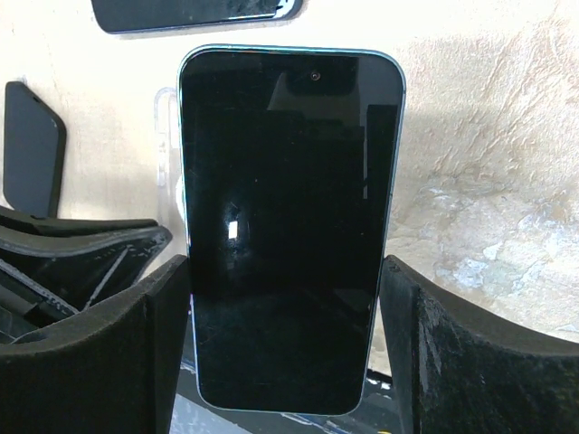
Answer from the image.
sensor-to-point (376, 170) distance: 126mm.
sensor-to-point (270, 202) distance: 132mm.
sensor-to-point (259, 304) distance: 145mm.
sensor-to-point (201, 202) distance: 134mm.
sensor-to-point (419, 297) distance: 103mm.
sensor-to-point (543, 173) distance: 166mm.
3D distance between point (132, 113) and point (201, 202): 182mm.
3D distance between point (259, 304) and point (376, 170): 64mm.
